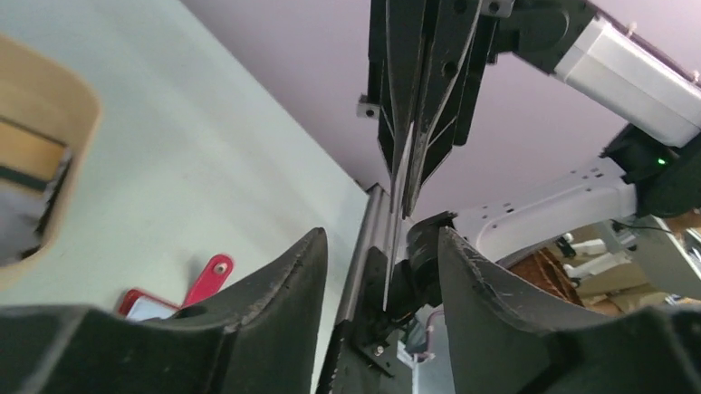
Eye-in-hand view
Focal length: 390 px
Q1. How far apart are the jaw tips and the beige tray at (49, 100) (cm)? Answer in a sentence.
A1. The distance separating the beige tray at (49, 100) from the fingertips is 31.8 centimetres.

